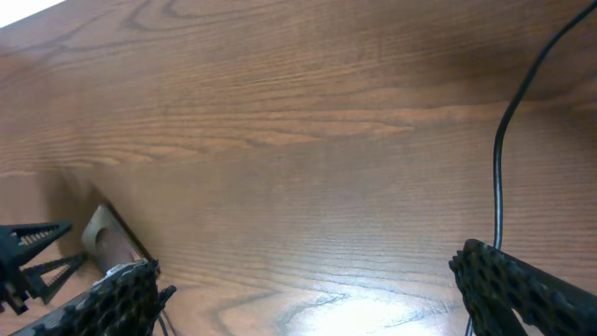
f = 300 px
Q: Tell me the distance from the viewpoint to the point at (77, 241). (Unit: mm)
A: 510mm or so.
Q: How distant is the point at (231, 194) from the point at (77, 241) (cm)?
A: About 31.6cm, straight-line.
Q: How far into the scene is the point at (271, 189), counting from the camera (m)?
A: Around 0.385m.
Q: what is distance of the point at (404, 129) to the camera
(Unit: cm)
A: Somewhere near 33.3cm.
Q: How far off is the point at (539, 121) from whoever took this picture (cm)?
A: Somewhere near 28.8cm.
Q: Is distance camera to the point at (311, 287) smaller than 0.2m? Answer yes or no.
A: No
